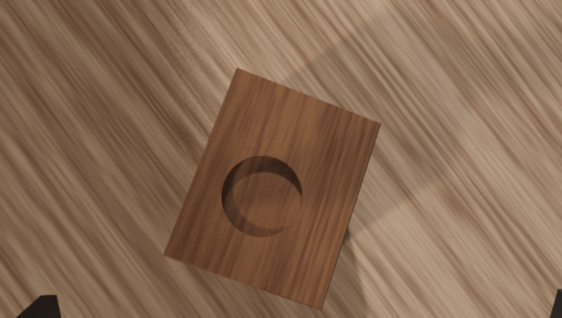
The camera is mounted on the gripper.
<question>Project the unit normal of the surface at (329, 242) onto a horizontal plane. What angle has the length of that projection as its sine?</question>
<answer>about 0 deg</answer>
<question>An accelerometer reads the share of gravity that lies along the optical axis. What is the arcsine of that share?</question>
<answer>about 79 deg</answer>
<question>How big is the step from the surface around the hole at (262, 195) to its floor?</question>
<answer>about 0.3 cm</answer>
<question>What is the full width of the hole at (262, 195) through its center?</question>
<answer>about 2.5 cm</answer>
